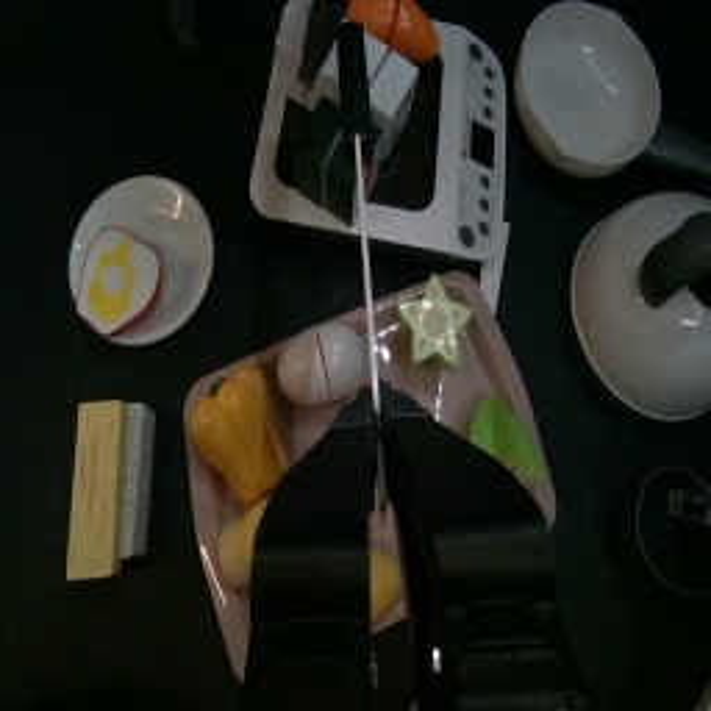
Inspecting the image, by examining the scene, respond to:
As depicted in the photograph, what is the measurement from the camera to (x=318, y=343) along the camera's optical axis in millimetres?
261

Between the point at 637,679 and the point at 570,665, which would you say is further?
the point at 637,679

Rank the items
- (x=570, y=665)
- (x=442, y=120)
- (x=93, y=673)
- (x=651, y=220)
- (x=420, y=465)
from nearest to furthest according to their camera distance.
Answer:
(x=570, y=665), (x=420, y=465), (x=93, y=673), (x=651, y=220), (x=442, y=120)

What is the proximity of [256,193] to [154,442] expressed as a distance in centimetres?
13.8

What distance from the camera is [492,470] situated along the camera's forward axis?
0.09 metres

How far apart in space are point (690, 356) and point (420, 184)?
184mm

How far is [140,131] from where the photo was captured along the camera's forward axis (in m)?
0.33

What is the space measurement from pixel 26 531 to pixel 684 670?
15.86 inches

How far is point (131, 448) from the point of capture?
0.25 meters

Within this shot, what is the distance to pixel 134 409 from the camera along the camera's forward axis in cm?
25.8

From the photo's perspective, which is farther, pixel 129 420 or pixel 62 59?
pixel 62 59

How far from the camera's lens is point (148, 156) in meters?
0.32

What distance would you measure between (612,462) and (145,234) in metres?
0.34

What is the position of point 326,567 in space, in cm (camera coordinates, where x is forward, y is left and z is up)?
(7.2, 0.5, -2.5)

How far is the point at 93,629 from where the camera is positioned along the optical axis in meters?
0.25

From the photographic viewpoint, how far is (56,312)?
0.954 ft

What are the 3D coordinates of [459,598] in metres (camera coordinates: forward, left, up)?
(0.072, -0.017, -0.029)

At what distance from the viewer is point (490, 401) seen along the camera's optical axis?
275 mm

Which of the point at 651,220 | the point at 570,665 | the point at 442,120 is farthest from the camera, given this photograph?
the point at 442,120

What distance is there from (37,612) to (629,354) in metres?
0.37

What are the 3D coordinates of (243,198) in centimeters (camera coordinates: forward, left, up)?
(31.8, 8.2, 9.1)

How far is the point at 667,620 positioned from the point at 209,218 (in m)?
0.36
